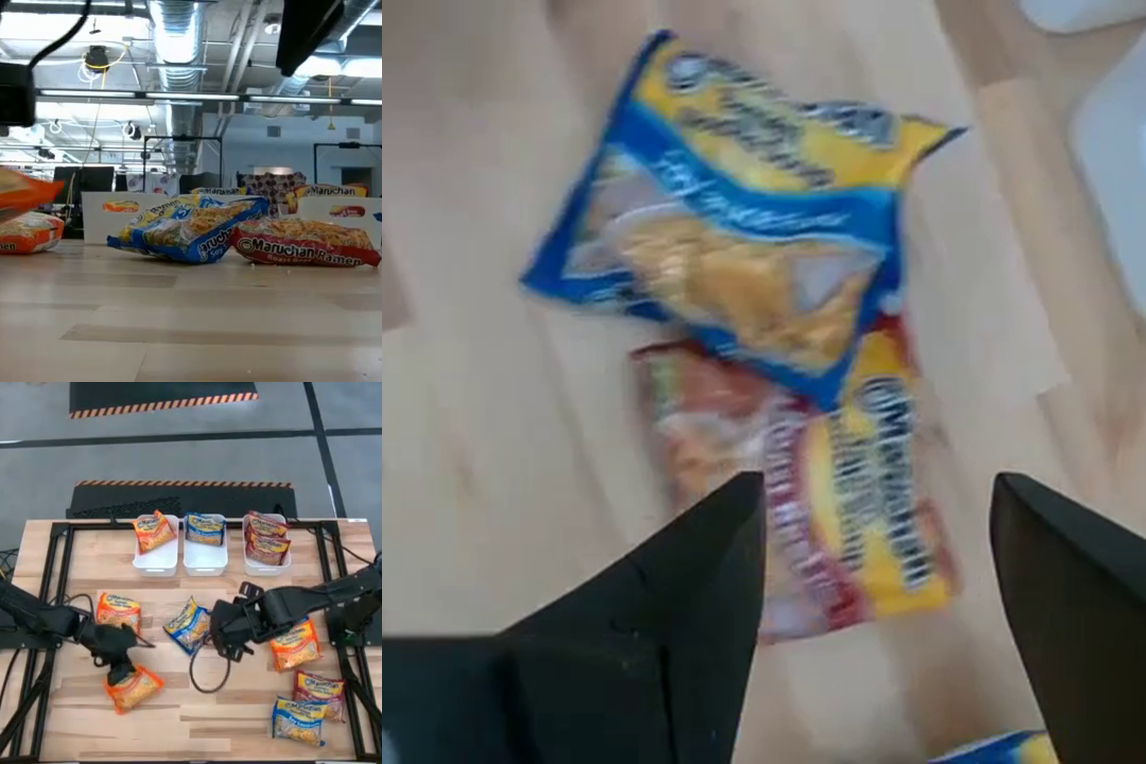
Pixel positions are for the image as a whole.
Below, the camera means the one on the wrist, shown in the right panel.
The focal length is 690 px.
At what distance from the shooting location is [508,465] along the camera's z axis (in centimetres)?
27.7

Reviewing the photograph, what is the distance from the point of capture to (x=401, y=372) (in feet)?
0.898

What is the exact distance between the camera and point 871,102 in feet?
1.033

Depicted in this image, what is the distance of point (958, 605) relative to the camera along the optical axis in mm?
301

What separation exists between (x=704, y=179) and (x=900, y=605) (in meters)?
0.180

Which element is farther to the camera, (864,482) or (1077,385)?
(1077,385)

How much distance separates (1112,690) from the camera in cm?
6.7

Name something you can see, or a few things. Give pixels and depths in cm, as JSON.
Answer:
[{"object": "red packet", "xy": [831, 499], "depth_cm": 25.7}]

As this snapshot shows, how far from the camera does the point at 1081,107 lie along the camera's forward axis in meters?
0.322

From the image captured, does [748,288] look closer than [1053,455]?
Yes

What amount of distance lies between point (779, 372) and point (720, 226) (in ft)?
0.188

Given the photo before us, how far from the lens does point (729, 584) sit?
8.0 cm

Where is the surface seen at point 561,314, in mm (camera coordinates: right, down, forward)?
(-81, -27, 285)

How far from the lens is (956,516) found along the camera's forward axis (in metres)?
0.305

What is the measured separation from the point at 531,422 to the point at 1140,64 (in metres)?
0.290

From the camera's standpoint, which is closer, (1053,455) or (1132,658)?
(1132,658)

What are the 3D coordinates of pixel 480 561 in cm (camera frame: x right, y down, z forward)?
(-10.9, 6.9, 27.2)

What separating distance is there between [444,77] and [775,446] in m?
0.200
